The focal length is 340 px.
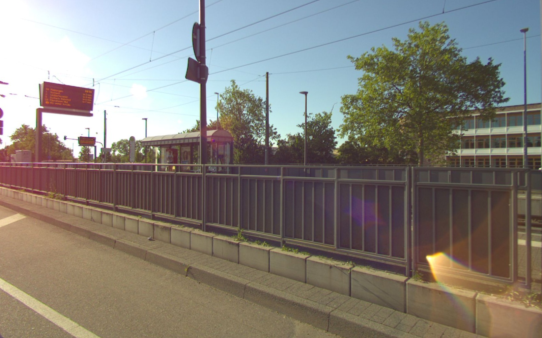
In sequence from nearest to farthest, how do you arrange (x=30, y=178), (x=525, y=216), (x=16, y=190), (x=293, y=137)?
(x=525, y=216) < (x=30, y=178) < (x=16, y=190) < (x=293, y=137)

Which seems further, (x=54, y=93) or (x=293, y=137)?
(x=293, y=137)

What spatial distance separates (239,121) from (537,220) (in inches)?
1592

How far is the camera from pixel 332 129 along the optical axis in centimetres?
3534

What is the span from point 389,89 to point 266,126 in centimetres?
1528

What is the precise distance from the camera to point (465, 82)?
2391cm

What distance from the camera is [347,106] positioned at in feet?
91.9

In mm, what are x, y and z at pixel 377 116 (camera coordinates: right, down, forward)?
(8347, -4040, 27014)

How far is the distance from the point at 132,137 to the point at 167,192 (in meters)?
25.9

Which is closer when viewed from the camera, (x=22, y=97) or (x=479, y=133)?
(x=22, y=97)

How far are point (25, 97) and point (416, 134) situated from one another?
31465 mm

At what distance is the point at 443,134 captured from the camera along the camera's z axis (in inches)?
1048

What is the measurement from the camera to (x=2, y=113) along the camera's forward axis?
14.8m

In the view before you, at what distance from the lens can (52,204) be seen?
8567 mm

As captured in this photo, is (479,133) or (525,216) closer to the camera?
(525,216)

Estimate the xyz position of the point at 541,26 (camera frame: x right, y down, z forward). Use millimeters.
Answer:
(1901, -984, 2486)

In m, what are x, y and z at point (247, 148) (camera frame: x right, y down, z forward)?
(-2.85, -2.32, 39.62)

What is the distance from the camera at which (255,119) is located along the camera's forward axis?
4023 centimetres

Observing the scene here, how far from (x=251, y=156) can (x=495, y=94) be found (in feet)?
78.5

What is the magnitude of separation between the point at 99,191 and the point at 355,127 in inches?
1003

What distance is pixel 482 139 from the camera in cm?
7465

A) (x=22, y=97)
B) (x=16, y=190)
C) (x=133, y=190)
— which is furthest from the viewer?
(x=22, y=97)

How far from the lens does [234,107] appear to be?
130 ft
